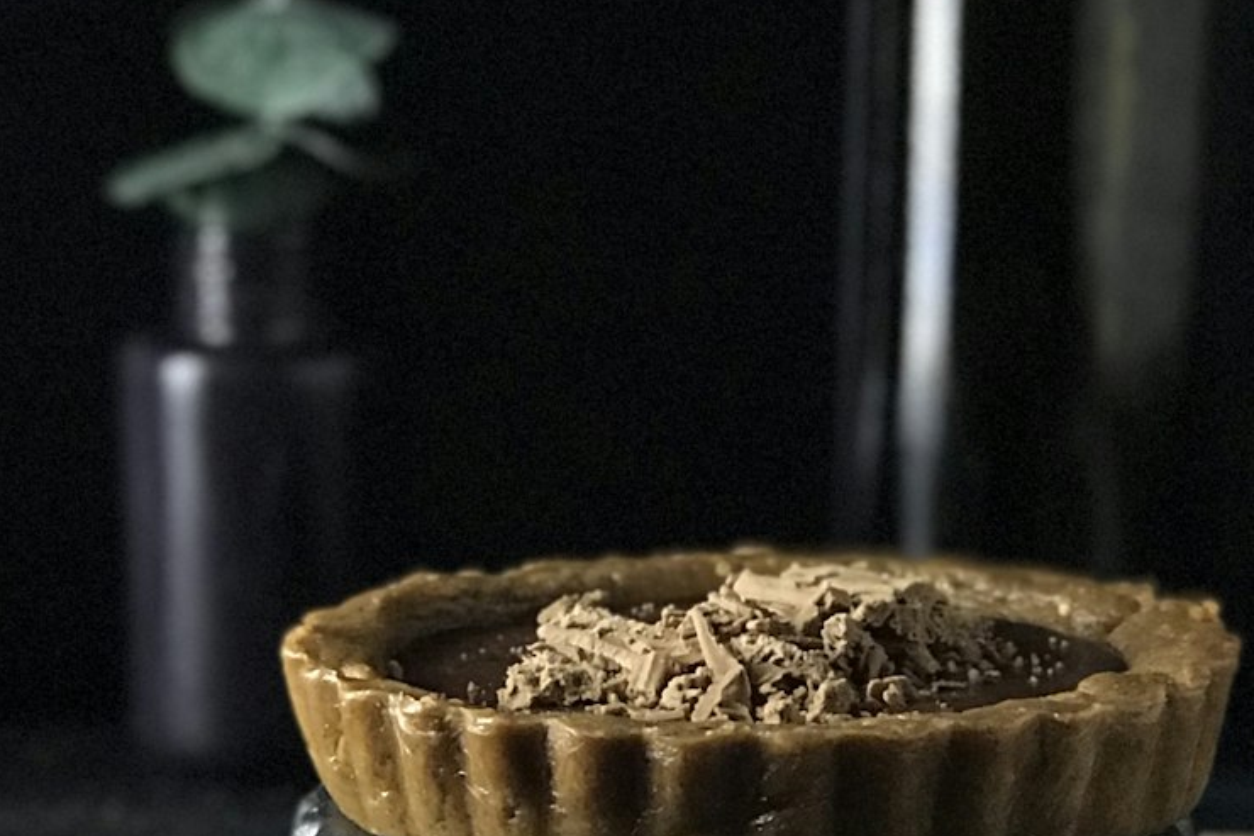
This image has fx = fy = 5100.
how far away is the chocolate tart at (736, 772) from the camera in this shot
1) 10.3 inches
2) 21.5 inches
2
